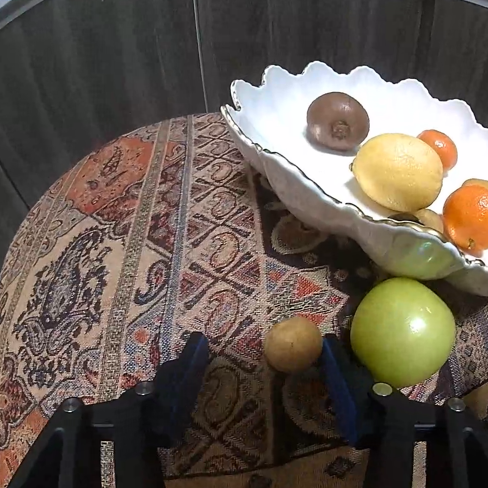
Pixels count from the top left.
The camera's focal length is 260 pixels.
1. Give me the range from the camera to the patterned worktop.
15.8 centimetres.
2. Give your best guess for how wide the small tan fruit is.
2.6 centimetres.
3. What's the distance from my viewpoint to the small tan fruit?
10.4 centimetres.
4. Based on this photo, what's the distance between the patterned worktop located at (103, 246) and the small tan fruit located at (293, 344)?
14.1 centimetres.
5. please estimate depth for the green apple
8.7 centimetres.
